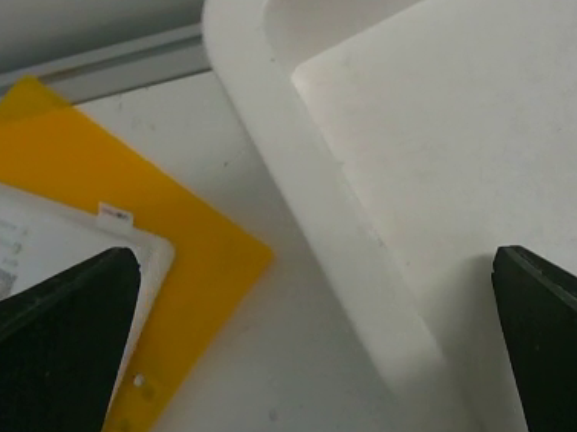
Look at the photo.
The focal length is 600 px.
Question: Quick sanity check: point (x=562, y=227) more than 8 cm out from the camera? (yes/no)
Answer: yes

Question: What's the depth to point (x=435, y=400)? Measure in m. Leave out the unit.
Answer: 0.127

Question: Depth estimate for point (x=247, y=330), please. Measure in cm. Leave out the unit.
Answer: 38.6

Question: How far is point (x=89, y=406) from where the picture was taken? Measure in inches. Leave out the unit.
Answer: 5.0

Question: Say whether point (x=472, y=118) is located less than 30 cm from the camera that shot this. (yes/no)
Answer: yes

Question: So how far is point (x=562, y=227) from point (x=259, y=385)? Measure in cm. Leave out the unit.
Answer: 26.9

